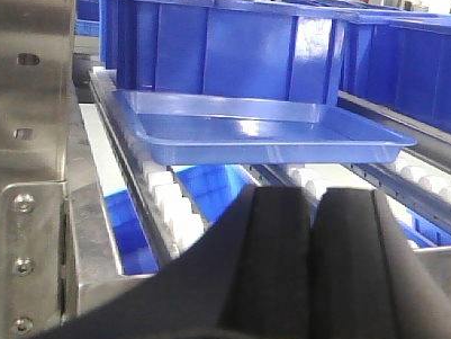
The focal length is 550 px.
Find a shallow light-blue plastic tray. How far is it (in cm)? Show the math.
Location: (187, 130)
Edge pixels: (127, 126), (414, 143)
Size in the image = sqrt((414 - 127)^2 + (143 - 126)^2) = 288 px
Real size: about 32.8 cm
Depth = focal length * real size / size in the image = 550 * 32.8 / 288 = 62.6 cm
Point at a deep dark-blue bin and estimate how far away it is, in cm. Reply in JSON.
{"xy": [168, 39], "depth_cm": 76.8}
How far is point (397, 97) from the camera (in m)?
0.977
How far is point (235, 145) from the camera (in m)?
0.583
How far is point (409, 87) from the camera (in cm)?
95.0
